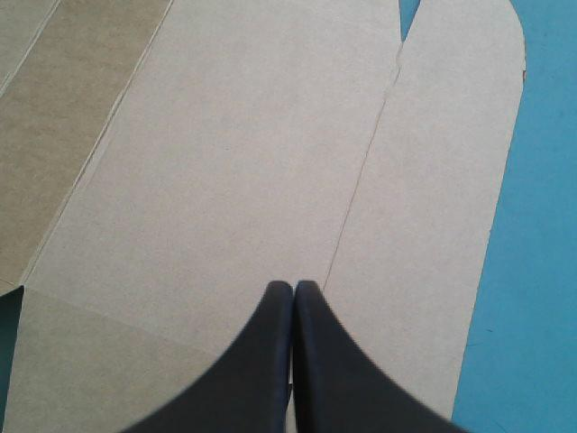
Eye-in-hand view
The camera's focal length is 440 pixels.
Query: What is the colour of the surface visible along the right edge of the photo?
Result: Blue
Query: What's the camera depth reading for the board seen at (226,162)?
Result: 32.2 centimetres
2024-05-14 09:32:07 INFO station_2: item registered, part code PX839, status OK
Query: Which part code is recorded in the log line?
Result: PX839
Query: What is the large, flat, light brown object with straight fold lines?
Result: It appears to be an unfolded piece of cardboard, such as a flattened box.
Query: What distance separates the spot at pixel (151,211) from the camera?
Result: 30.8 centimetres
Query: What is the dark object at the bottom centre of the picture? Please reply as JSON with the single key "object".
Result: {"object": "gripper"}
